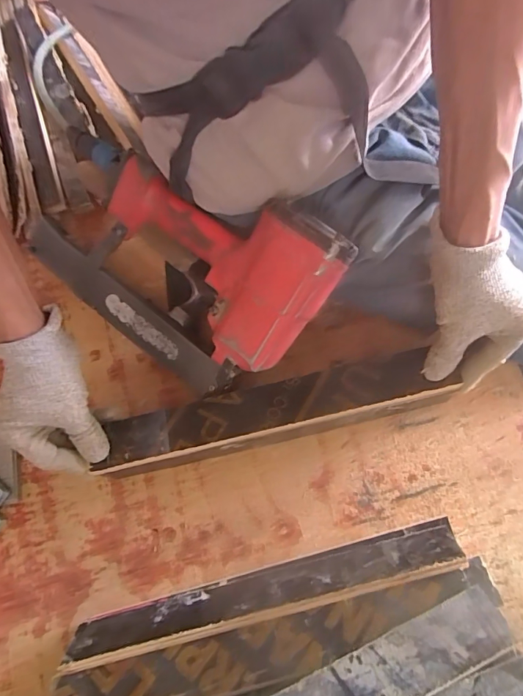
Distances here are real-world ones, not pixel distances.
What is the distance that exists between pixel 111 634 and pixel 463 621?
0.307 metres

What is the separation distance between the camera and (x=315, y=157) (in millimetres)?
402

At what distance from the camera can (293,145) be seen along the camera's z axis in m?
0.386

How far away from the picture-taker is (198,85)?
1.195ft

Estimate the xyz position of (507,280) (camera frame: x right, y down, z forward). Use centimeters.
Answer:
(20.3, -5.2, 34.1)

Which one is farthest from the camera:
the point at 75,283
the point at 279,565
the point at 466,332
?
the point at 75,283

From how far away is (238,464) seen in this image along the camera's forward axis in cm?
46.0

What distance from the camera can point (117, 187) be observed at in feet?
1.544

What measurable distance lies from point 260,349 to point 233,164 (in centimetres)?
16.7

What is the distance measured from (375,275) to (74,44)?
53.9 centimetres

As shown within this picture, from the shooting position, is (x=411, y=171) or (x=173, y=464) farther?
(x=173, y=464)

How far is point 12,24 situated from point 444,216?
0.670 meters

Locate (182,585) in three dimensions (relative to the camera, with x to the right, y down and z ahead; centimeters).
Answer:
(-7.8, 24.1, 41.2)

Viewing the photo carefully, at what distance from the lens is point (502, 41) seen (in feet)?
0.980

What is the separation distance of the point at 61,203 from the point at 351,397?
1.442 feet

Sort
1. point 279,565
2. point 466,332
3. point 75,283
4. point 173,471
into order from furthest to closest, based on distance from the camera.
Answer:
point 75,283, point 173,471, point 279,565, point 466,332

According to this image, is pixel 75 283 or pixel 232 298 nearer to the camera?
pixel 232 298

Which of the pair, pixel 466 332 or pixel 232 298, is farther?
pixel 232 298

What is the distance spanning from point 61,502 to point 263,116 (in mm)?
425

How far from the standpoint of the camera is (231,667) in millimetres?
324

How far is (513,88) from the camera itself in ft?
1.003

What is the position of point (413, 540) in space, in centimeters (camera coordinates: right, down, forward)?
(15.0, 19.0, 38.8)

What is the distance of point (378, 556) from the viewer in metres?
0.381
